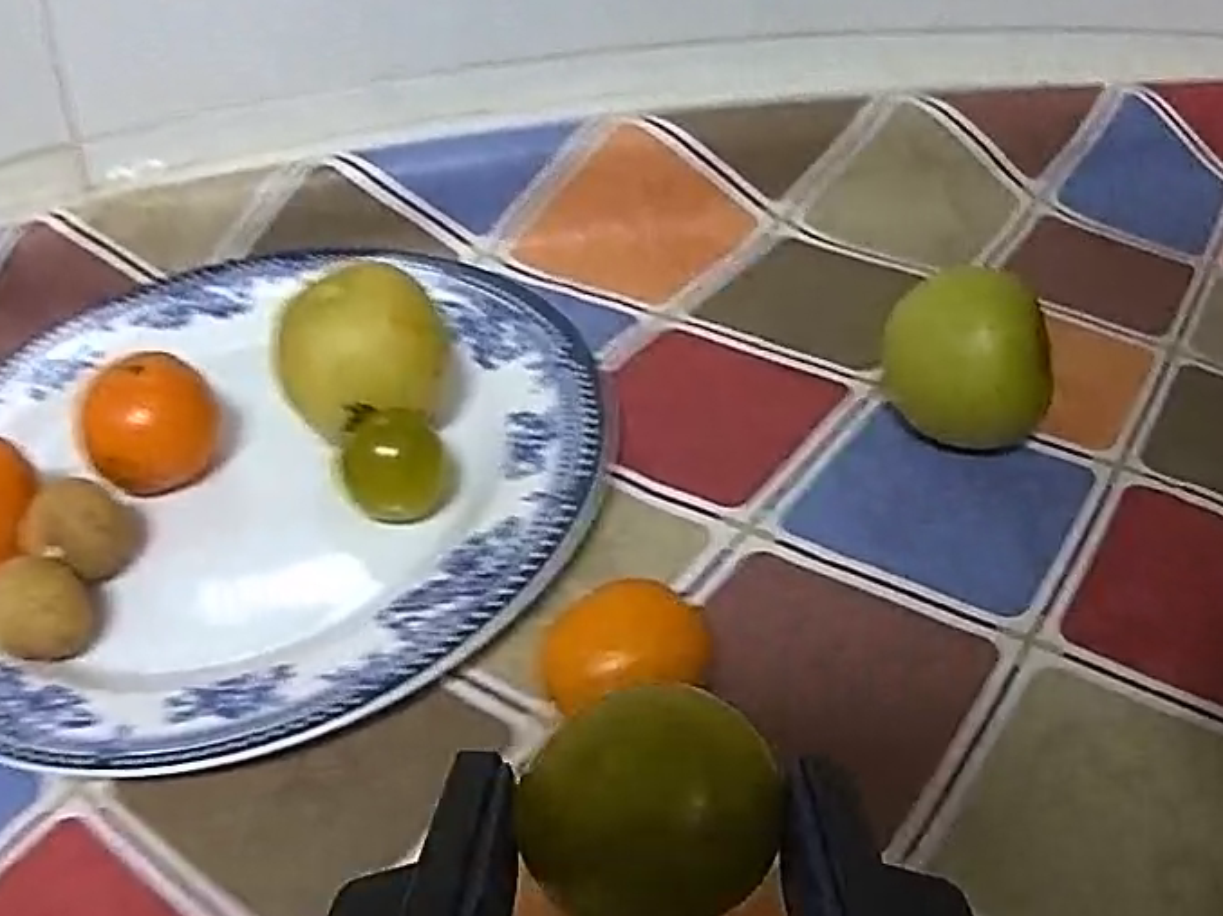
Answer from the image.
(1) Would you mind estimating how wide the small green fruit located at (965, 345) is?
Solution: 1.8 inches
